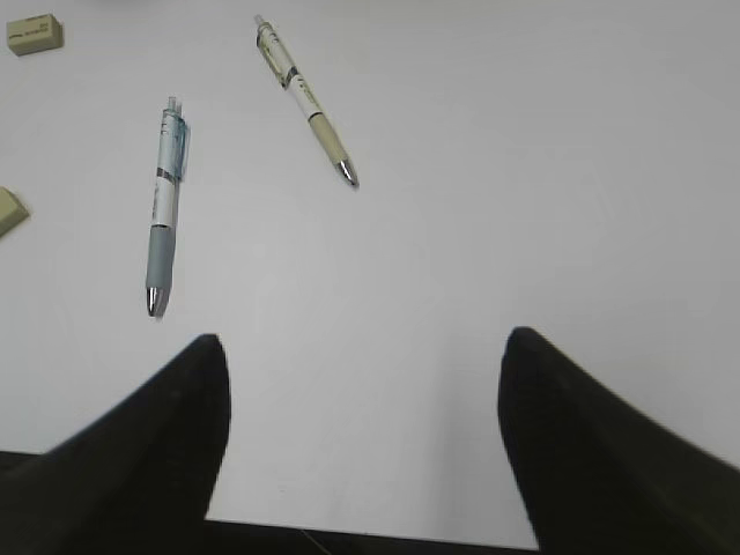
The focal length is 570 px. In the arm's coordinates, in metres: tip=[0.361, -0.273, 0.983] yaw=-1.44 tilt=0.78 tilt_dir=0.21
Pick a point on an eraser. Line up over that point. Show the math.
Eraser: at (37, 34)
Going straight down, the gripper lands at: (391, 429)
Error right in the image ≈ -0.232 m
Error up in the image ≈ 0.260 m
Image right, in the arm's axes = (cos(yaw), sin(yaw)) = (cos(-1.44), sin(-1.44)) = (0.130, -0.991)
Image up, in the arm's axes = (-sin(yaw), cos(yaw)) = (0.991, 0.130)
Move = error right × image right + error up × image up = -0.232 × (0.130, -0.991) + 0.260 × (0.991, 0.130) = (0.228, 0.264) m
Goal = tip + move = (0.361, -0.273) + (0.228, 0.264) = (0.589, -0.009) m
Length of the move = √(0.228² + 0.264²) = 0.349 m
Lined up before moving (within 0.02 m)? 0.349 ≥ 0.02, so no
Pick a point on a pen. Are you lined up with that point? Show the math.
Pen: at (271, 46)
Going straight down, the gripper lands at: (391, 429)
Error right in the image ≈ -0.073 m
Error up in the image ≈ 0.248 m
Image right, in the arm's axes = (cos(yaw), sin(yaw)) = (cos(-1.44), sin(-1.44)) = (0.130, -0.991)
Image up, in the arm's axes = (-sin(yaw), cos(yaw)) = (0.991, 0.130)
Move = error right × image right + error up × image up = -0.073 × (0.130, -0.991) + 0.248 × (0.991, 0.130) = (0.236, 0.105) m
Goal = tip + move = (0.361, -0.273) + (0.236, 0.105) = (0.597, -0.168) m
Length of the move = √(0.236² + 0.105²) = 0.258 m
Lined up (within 0.02 m)? 0.258 ≥ 0.02, so no
